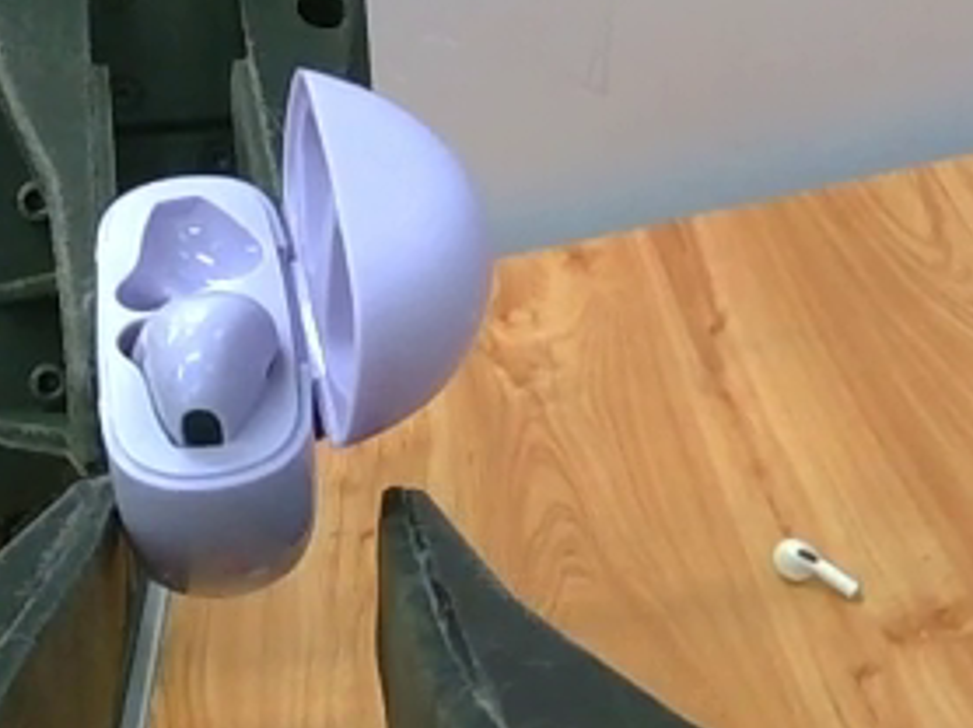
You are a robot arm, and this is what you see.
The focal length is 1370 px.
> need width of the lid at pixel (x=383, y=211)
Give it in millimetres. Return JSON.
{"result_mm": 20}
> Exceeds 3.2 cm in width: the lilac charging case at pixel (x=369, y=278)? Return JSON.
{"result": true}
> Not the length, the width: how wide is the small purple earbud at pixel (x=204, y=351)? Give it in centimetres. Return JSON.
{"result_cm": 1.4}
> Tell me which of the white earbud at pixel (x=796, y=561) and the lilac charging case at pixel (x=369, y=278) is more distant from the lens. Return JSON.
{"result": "white earbud"}
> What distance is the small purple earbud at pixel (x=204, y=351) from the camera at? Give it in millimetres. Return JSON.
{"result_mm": 134}
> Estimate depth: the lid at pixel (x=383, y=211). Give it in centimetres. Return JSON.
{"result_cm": 13.3}
